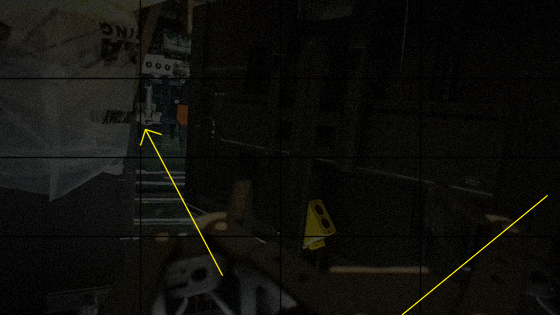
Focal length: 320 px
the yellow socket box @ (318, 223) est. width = 75 millimetres
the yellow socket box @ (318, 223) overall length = 116 millimetres
